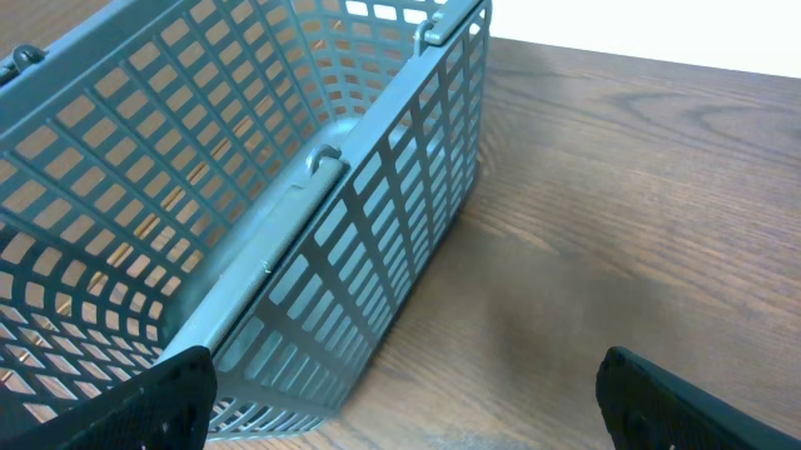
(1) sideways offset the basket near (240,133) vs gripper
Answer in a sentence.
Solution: I need to move sideways to line up with the basket near (240,133), and the move is 183 mm to the left.
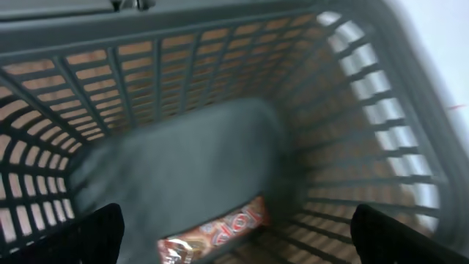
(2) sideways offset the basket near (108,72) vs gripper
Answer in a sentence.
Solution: I need to move sideways to line up with the basket near (108,72), and the move is 112 mm to the left.
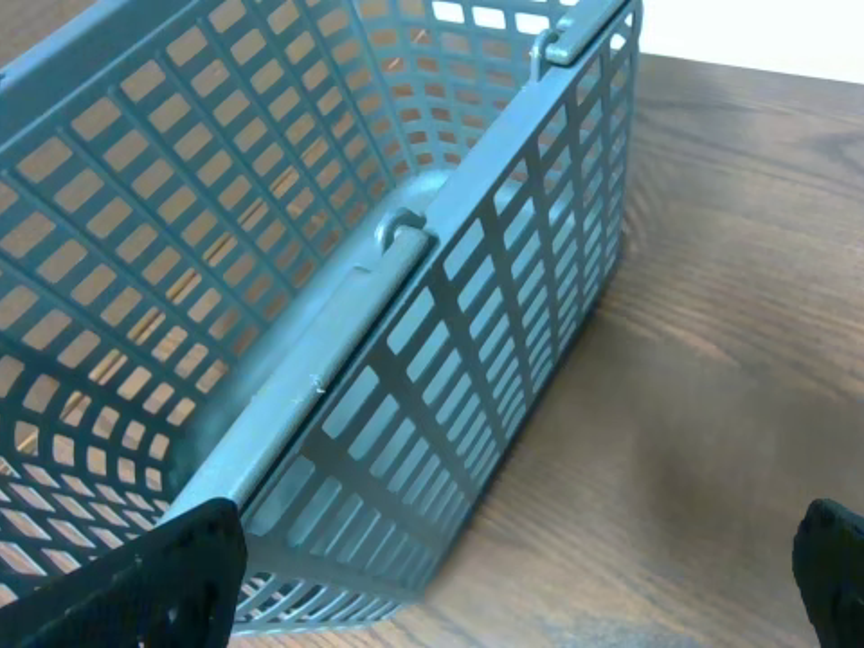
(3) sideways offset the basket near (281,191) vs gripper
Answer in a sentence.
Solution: I need to move sideways to line up with the basket near (281,191), and the move is 183 mm to the left.
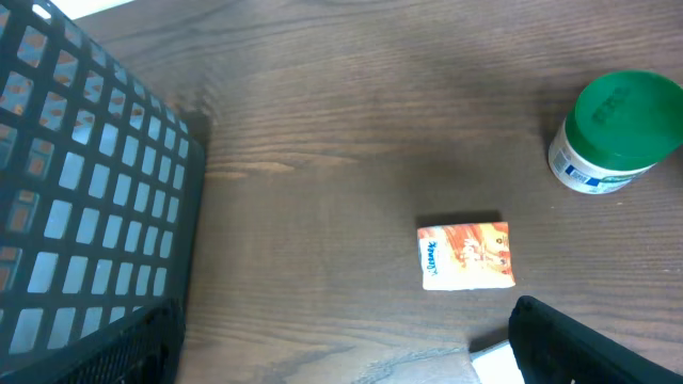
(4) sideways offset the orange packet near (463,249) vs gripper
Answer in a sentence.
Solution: I need to move sideways to line up with the orange packet near (463,249), and the move is 98 mm to the right.
